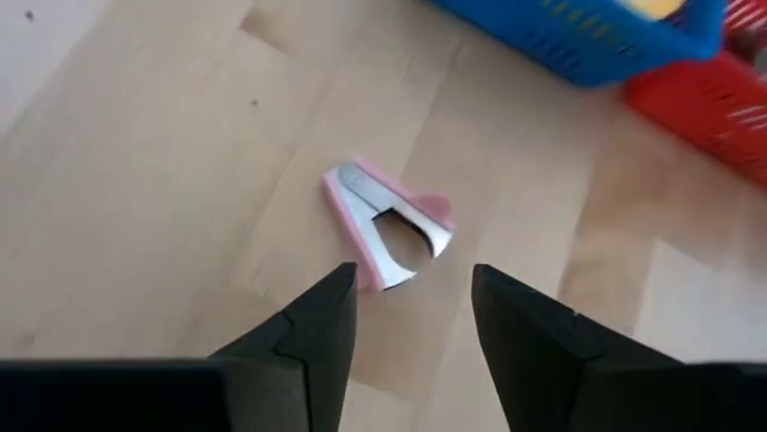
* **forward reach from the fingertips to the pink stapler remover at <386, 225>:** 6.4 cm
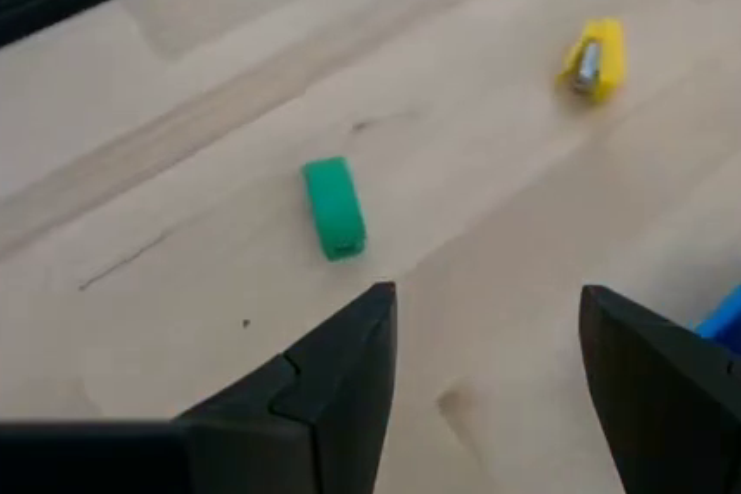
* **forward reach from the fingertips to the green stapler at <334, 206>:** 10.3 cm
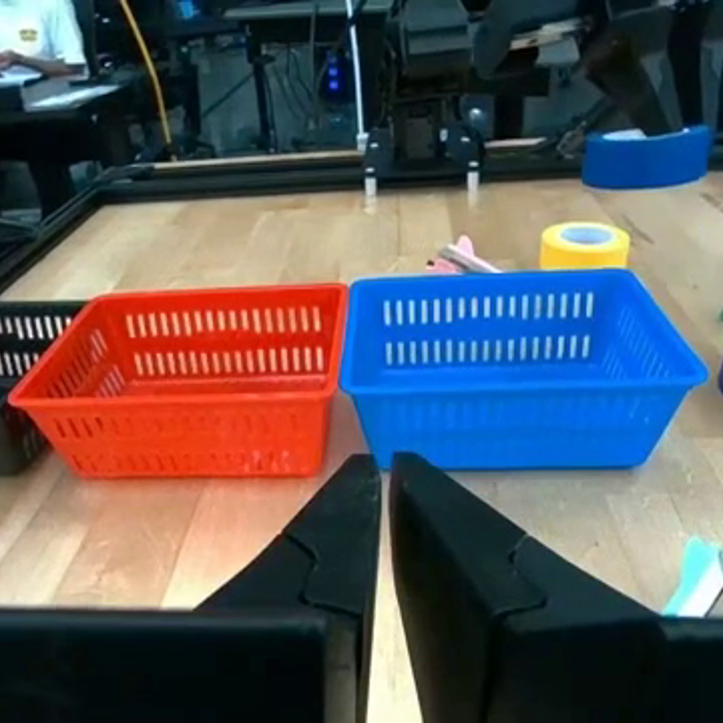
* **forward reach from the fingertips to the red basket at <191, 376>:** 28.3 cm
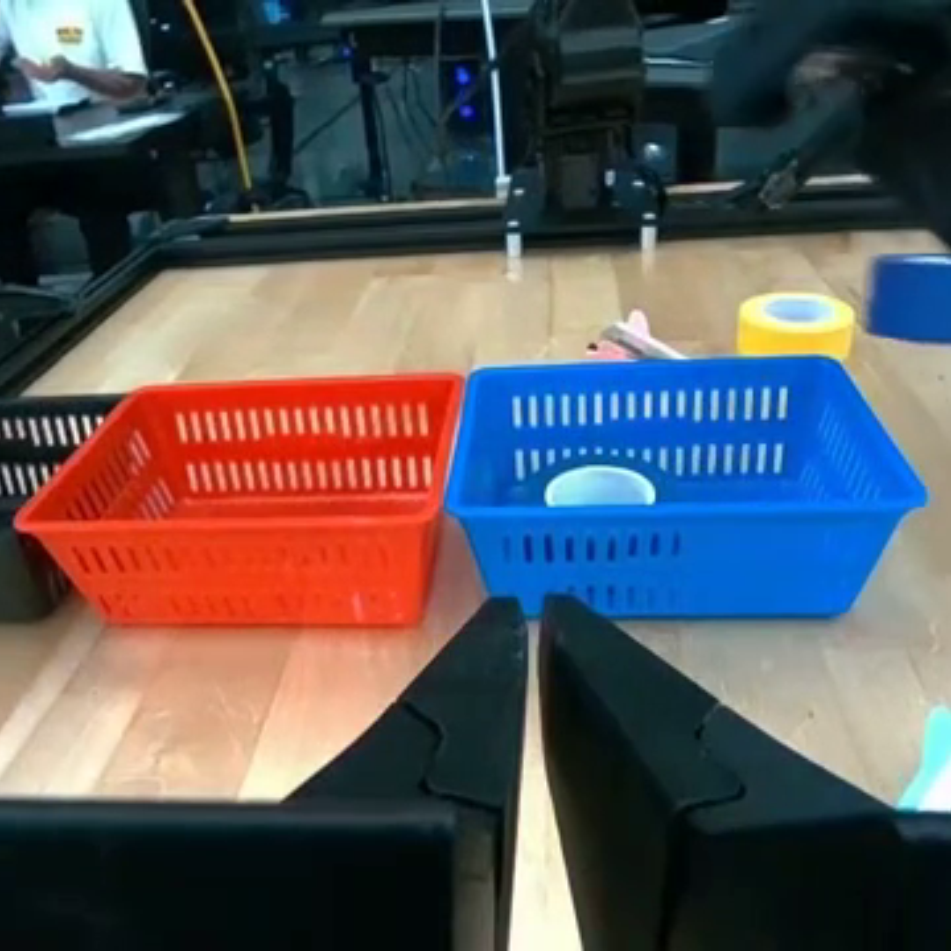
* **forward reach from the fingertips to the red basket at <265, 490>:** 28.3 cm
